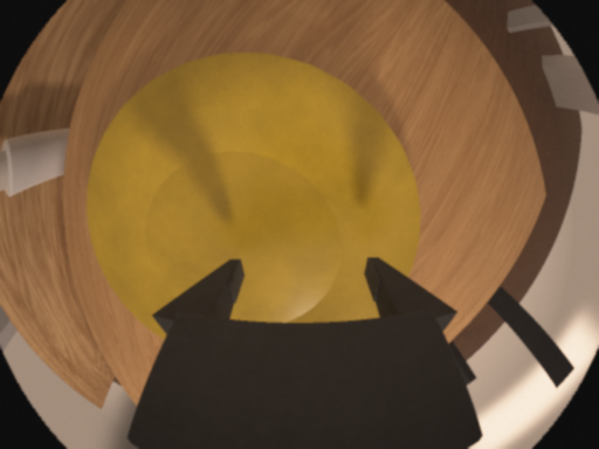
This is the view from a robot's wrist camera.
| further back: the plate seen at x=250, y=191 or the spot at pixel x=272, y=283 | the spot at pixel x=272, y=283 |
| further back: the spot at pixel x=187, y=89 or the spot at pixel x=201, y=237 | the spot at pixel x=201, y=237 |
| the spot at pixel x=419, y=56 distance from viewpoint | 0.093 metres |
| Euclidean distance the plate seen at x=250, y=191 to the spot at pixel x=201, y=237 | 0.050 metres |
